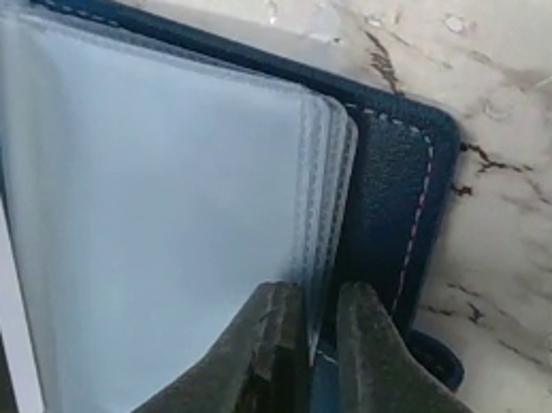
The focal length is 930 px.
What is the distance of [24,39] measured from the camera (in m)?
0.15

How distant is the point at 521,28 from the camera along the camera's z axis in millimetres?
124

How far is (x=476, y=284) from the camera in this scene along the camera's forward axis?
0.483ft

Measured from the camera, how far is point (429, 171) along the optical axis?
0.14 metres

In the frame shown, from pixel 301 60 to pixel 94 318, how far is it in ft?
0.23

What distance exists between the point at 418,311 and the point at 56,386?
82 mm

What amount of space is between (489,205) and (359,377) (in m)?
0.05

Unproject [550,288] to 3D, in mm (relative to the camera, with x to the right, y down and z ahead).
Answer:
(43, 13, 142)

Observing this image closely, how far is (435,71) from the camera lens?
133 mm

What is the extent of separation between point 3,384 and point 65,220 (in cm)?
4.6

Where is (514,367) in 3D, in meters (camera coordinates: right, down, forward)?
(0.040, 0.027, 0.152)

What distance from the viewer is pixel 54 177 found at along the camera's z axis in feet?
0.55

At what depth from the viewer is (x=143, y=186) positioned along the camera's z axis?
158 millimetres

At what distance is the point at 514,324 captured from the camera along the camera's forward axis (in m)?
0.15

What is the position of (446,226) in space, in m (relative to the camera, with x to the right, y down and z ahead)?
(0.027, 0.003, 0.145)

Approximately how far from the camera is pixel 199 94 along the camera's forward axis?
0.15m
